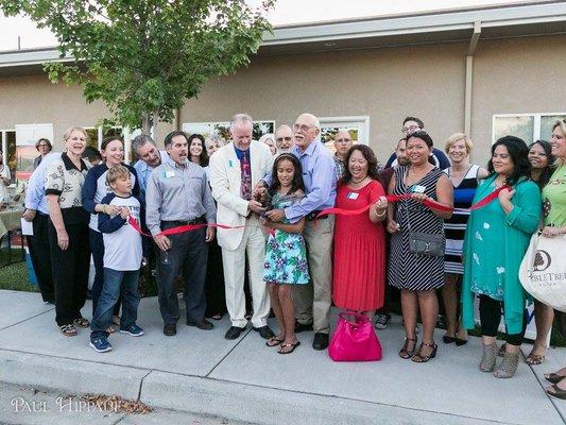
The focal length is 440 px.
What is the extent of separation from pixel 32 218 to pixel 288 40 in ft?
15.9

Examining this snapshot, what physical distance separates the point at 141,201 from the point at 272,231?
153cm

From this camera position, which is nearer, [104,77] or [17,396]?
[17,396]

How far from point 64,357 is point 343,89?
618cm

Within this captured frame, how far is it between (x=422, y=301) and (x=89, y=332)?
3.20 metres

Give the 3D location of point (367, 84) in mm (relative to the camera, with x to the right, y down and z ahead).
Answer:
(1512, -2275, 7862)

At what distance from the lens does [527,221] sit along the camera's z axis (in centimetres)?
315

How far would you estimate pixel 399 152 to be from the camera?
4.45m

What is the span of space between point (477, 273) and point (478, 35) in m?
4.62

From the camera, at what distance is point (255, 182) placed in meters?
4.23

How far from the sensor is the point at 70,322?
437cm

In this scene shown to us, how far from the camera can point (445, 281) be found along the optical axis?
4018 millimetres

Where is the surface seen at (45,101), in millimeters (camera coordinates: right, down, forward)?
(-5492, -2563, 10387)

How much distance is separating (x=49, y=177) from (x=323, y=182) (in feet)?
8.14

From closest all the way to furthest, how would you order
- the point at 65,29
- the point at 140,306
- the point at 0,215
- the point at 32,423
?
the point at 32,423 < the point at 140,306 < the point at 65,29 < the point at 0,215

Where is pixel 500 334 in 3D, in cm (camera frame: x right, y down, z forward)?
(213, 119, 429)

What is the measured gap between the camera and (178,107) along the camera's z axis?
7.09 m

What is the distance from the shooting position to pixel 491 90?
23.6 ft

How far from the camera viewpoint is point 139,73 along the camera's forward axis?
22.1 feet

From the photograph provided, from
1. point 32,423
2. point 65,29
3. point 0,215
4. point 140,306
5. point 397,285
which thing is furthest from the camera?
point 0,215

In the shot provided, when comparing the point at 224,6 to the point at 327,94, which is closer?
the point at 224,6

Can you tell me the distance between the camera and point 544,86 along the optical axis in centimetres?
695
